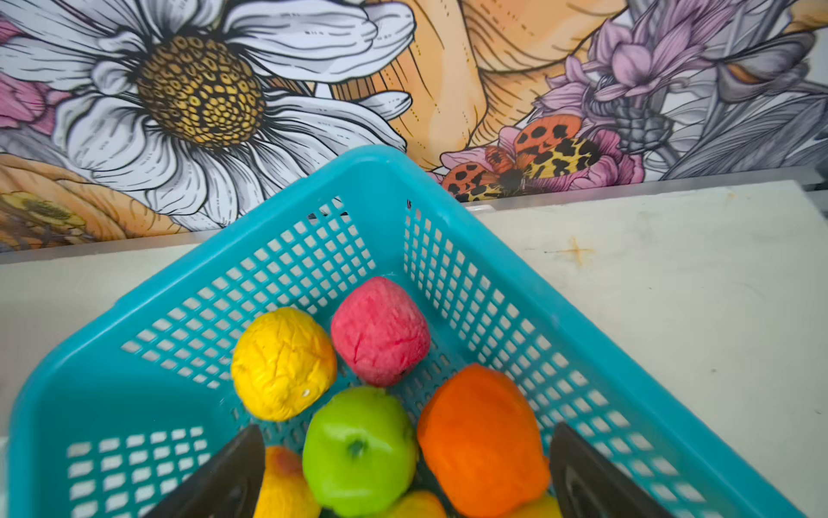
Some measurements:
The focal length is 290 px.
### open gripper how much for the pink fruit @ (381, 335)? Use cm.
About 6.0 cm.

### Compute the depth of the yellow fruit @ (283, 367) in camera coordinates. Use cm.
About 18.8 cm.

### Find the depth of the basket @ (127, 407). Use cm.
About 19.3 cm.

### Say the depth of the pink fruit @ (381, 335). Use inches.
About 7.6 in.

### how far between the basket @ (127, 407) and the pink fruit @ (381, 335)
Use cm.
About 17.5 cm.

